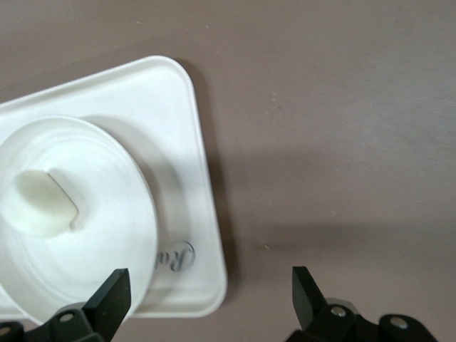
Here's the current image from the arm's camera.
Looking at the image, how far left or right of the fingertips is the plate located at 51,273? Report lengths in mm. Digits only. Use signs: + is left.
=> 175
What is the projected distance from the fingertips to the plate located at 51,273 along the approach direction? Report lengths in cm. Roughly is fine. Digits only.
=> 12
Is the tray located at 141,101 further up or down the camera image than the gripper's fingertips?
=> up
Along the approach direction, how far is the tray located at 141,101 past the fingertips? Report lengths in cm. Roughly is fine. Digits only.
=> 9
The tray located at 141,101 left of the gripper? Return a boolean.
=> true
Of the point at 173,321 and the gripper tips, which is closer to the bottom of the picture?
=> the point at 173,321
